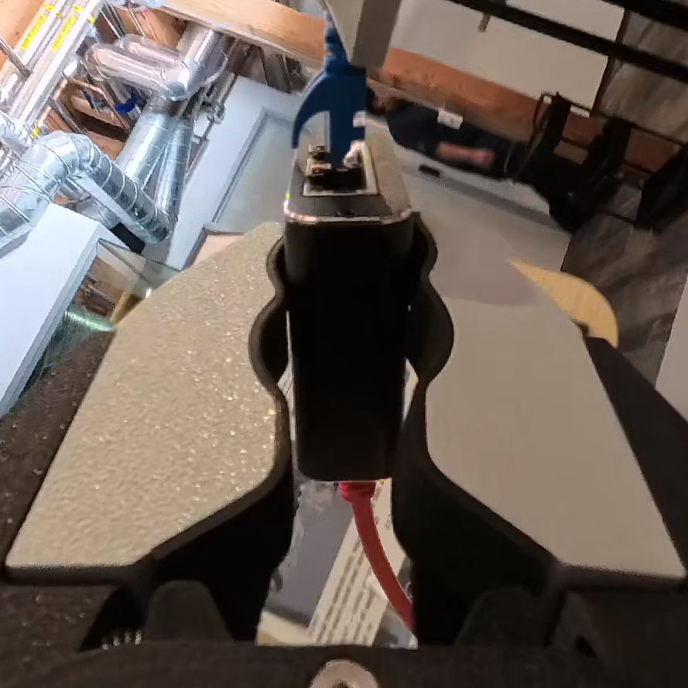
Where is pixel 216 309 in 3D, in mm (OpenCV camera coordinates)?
(-20, -6, 98)

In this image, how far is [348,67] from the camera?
0.110m

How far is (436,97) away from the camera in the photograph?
3.015 m

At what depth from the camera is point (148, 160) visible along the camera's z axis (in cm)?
356.8

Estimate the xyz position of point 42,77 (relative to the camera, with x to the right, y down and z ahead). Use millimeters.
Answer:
(-1375, -1237, 2720)

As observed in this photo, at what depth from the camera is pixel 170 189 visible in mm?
3751

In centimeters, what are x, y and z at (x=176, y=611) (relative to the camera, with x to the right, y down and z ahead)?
(-1.5, 2.4, 6.2)

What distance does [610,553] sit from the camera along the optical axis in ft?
0.222

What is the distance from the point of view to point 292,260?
0.103 meters

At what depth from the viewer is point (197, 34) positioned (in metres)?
3.249

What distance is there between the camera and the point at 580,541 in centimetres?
6.9

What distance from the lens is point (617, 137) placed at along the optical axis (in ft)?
7.991
